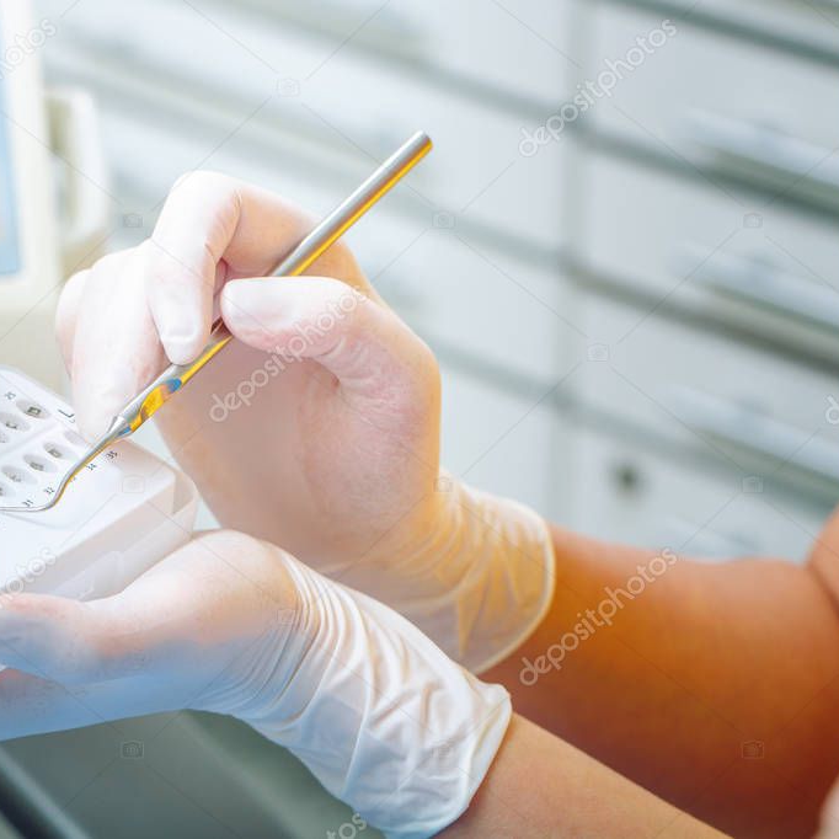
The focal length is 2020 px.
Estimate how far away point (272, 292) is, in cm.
53.4
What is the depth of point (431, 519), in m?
0.588
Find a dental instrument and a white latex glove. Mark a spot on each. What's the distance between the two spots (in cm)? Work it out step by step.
Dental instrument: at (219, 331), depth ≈ 54.4 cm
White latex glove: at (306, 413), depth ≈ 58.4 cm
Difference across the image ≈ 3.3 cm
Depth difference = 58.4 − 54.4 = 4.0 cm
Distance = √(difference across the image² + depth difference²) = √(3.3² + 4.0²) = 5.2 cm
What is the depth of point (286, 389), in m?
0.586
